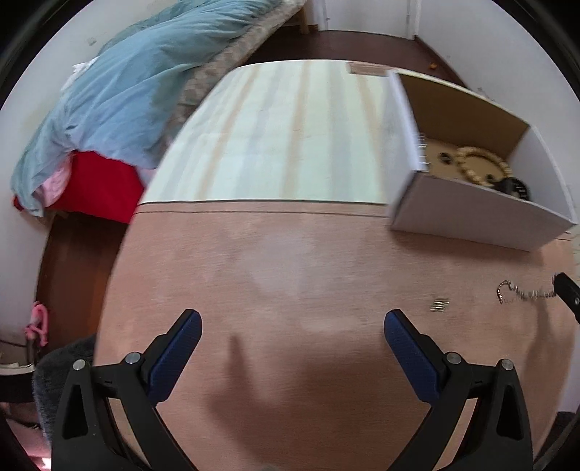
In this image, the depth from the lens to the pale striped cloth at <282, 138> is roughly 206 mm.
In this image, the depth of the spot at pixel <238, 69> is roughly 293 mm.
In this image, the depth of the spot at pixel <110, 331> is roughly 158 mm.
